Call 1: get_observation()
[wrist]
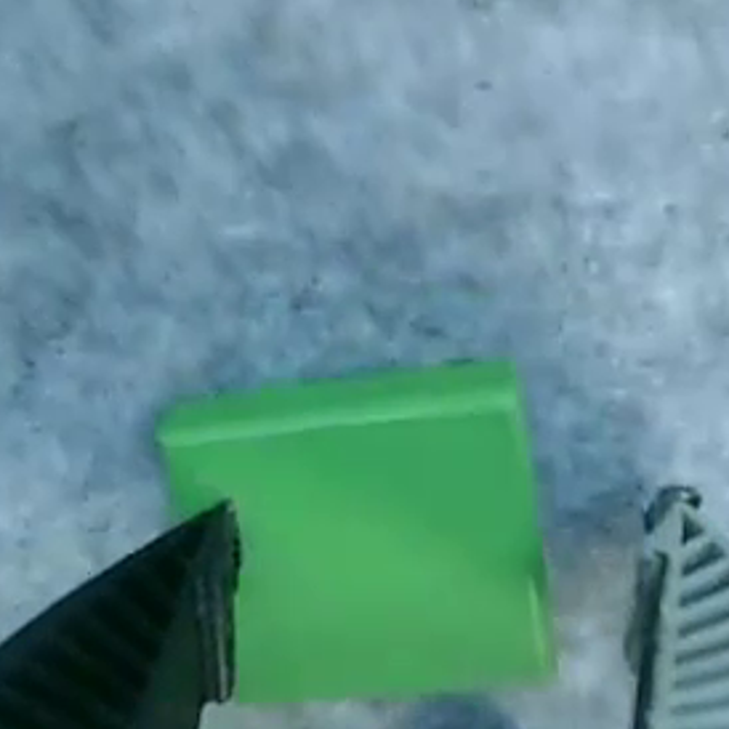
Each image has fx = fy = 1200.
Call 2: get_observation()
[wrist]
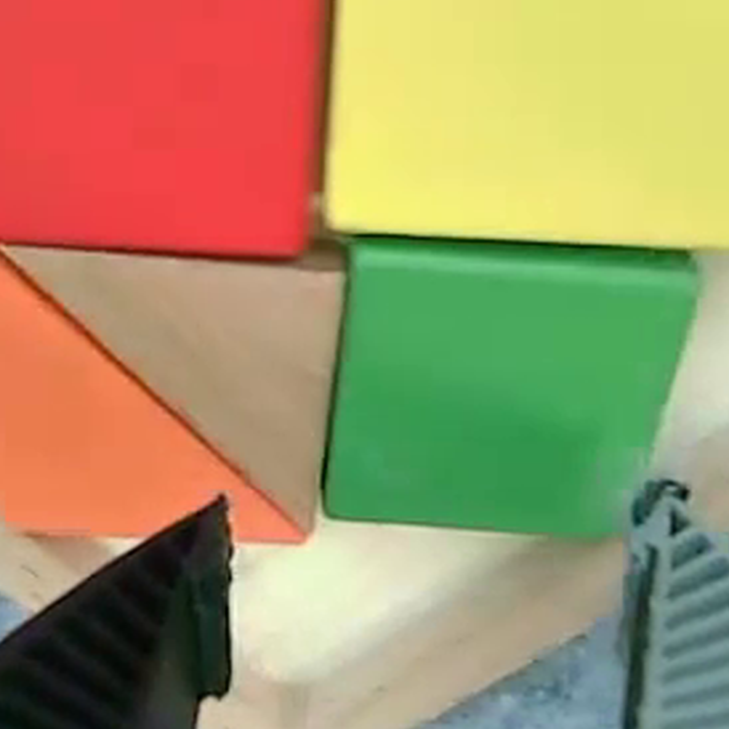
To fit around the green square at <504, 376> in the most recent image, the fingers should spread 3.5 cm.
